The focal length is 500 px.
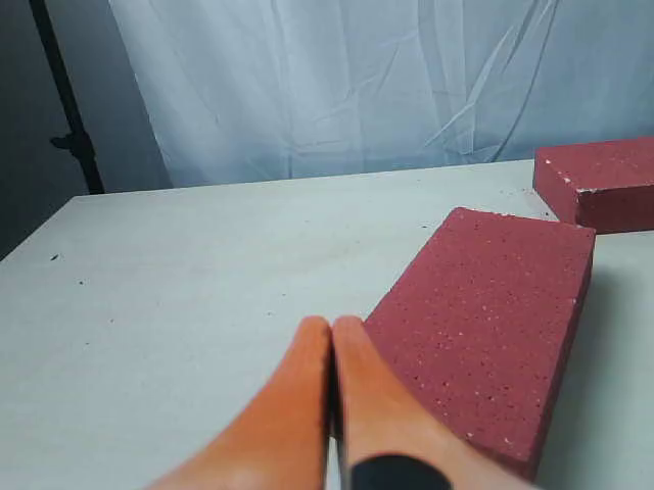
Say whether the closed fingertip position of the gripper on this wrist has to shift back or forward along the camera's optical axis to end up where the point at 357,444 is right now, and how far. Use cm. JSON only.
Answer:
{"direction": "back", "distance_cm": 5.2}

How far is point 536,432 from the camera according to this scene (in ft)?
0.818

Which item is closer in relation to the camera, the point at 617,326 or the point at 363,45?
the point at 617,326

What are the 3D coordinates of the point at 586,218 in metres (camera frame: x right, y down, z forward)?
(0.255, -0.003, 0.497)

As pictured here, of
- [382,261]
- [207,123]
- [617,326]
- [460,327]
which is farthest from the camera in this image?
[207,123]

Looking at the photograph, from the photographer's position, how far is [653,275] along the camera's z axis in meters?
0.423

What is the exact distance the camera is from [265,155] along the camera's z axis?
2.373 feet

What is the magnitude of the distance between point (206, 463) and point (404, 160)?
2.227 feet

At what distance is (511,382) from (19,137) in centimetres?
73.8

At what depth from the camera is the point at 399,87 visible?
667 mm

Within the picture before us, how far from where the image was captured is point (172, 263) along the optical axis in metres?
0.535

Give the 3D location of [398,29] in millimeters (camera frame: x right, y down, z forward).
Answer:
(91, -241, 631)

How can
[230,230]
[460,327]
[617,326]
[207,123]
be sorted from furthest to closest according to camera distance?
1. [207,123]
2. [230,230]
3. [617,326]
4. [460,327]

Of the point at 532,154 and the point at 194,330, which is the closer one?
the point at 194,330

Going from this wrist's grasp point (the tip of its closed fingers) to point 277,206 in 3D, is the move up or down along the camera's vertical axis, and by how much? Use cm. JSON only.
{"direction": "up", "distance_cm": 5.1}

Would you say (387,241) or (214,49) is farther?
(214,49)

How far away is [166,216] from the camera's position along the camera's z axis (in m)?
0.637

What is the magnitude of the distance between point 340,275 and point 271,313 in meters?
0.079

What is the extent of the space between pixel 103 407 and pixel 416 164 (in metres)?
0.507

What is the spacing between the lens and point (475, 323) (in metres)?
0.321

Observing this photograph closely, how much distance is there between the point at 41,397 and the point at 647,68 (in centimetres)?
75.1

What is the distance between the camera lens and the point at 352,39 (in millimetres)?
639

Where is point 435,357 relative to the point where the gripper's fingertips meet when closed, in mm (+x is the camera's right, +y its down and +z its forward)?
(64, 48, 179)

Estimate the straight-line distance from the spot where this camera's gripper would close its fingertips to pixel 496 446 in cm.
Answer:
16.7

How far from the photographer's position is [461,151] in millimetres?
710

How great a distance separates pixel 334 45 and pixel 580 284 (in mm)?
431

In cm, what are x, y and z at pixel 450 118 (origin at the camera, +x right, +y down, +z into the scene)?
(17.0, -14.1, 68.8)
